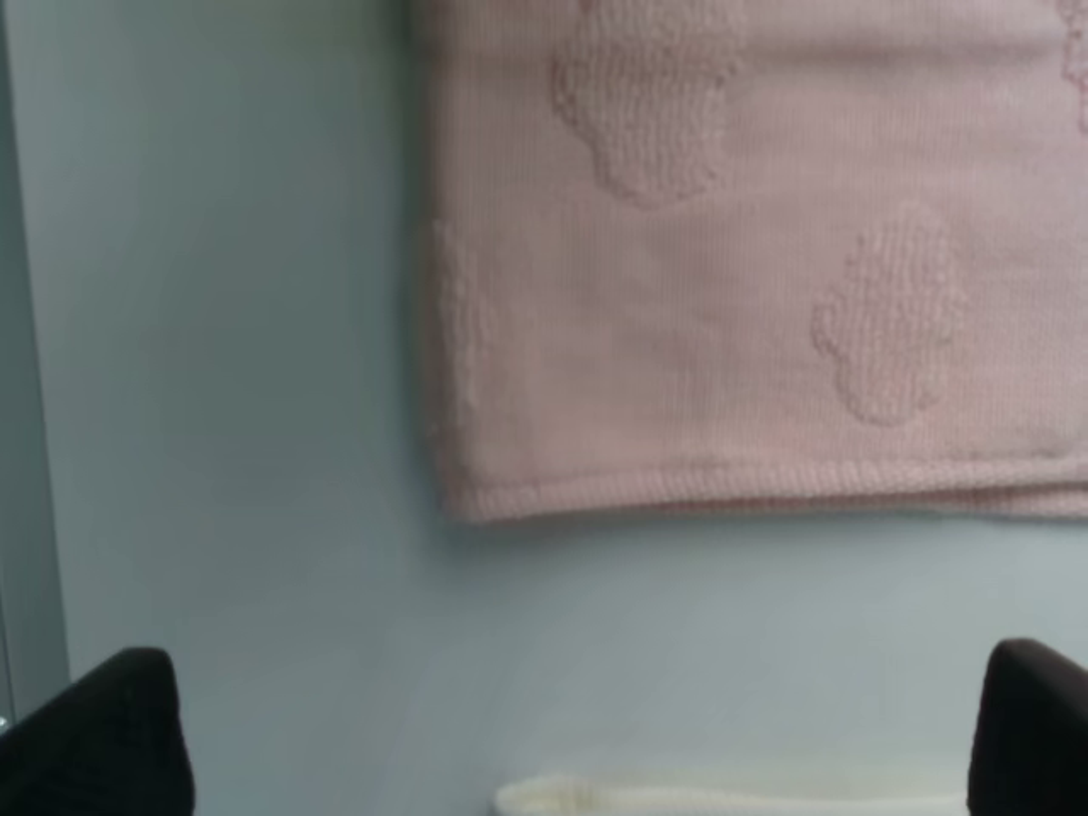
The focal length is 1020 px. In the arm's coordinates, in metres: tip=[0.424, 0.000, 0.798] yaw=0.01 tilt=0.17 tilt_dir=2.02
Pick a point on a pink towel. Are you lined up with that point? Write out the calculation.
Pink towel: pixel (760, 245)
Where the gripper would land: (591, 499)
Error right in the picture ≈ 0.029 m
Error up in the picture ≈ 0.043 m
Picture right, in the arm's axes = (cos(yaw), sin(yaw)) = (cos(0.01), sin(0.01)) = (1.000, 0.010)
Picture up, in the arm's axes = (-sin(yaw), cos(yaw)) = (-0.010, 1.000)
Move = error right × picture right + error up × picture up = 0.029 × (1.000, 0.010) + 0.043 × (-0.010, 1.000) = (0.029, 0.043) m
New position = tip + move = (0.424, 0.000) + (0.029, 0.043) = (0.453, 0.043) m
Length of the move = √(0.029² + 0.043²) = 0.052 m
Lined up (within 0.02 m)? 0.052 ≥ 0.02, so no
